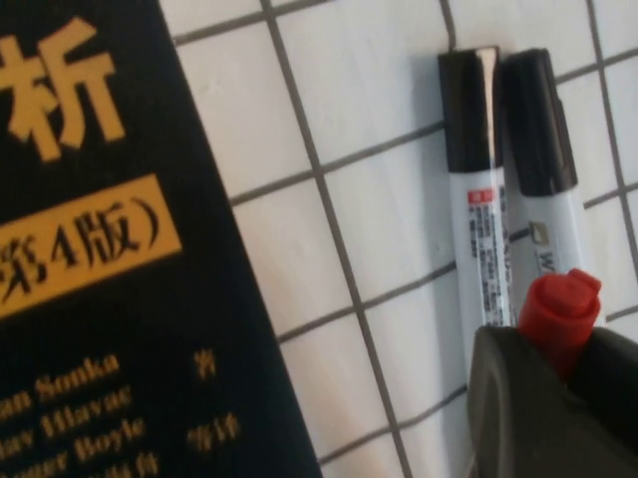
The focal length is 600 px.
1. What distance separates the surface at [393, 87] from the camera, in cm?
It's roughly 15.5 cm from the lens.
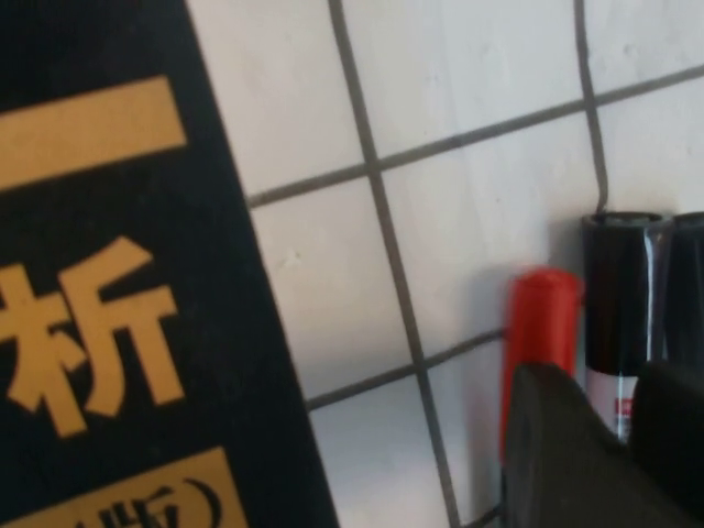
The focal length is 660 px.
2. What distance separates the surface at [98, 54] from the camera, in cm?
It's roughly 6.5 cm from the lens.
